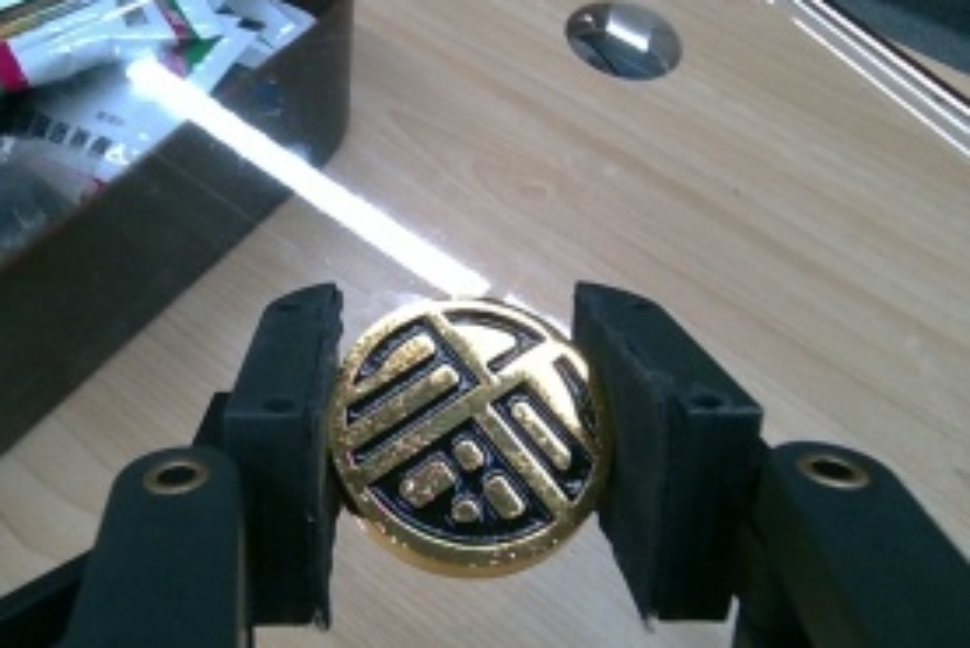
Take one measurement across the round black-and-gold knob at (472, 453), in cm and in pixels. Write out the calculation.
Actual size ≈ 3.2 cm
Opposite edges: (423, 306), (511, 568)
Apparent size = √((511 - 423)² + (568 - 306)²) = 276 px
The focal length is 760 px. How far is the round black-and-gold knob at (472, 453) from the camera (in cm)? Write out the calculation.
Distance from the camera = focal length · actual size / apparent size = 760 · 3.2 / 276 = 8.8 cm
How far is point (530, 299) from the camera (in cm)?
25.1
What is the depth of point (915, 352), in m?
0.251
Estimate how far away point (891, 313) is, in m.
0.259
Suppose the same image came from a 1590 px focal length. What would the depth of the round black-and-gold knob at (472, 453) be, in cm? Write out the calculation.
Distance from the camera = focal length · actual size / apparent size = 1590 · 3.2 / 276 = 18.4 cm
